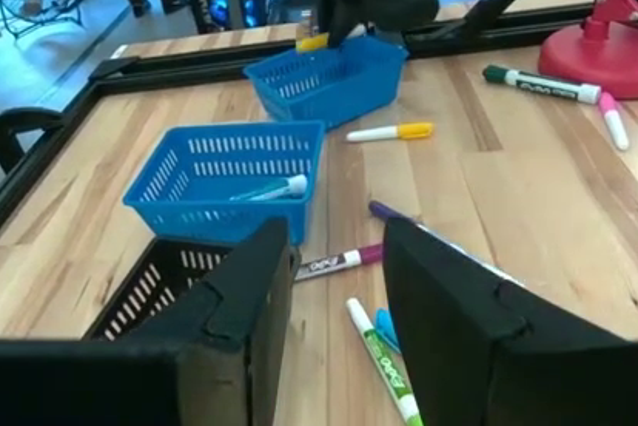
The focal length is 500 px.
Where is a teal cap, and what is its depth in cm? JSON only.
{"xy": [493, 73], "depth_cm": 56.5}
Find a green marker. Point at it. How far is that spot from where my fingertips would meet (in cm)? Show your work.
Where the fingertips would meet: at (339, 242), depth ~ 11.0 cm
Green marker: at (552, 87), depth ~ 51.9 cm
Ahead = object depth - fingertip depth = 51.9 - 11.0 = 40.9 cm
Right of the fingertips ~ 26.1 cm
Down from the fingertips ~ -8.9 cm
Straight-line distance = sqrt(ahead**2 + right**2 + down**2) = sqrt(40.9**2 + 26.1**2 + (-8.9)**2) = 49.3 cm
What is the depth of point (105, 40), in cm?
361.7
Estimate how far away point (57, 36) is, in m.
3.91
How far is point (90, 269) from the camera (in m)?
0.42
